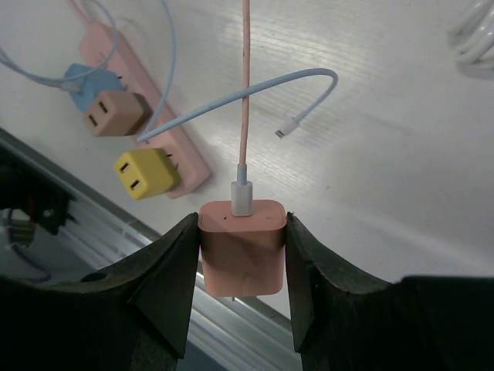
### A caption banner slides in from one edge of the photo. From which edge, bottom or top, must it come to cover the square yellow adapter before the plug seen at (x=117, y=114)?
Bottom.

### In a 1x2 grid whose cells are indexed by decreasing x, which cell contains the pink power strip, column 1 or column 0?
Column 1.

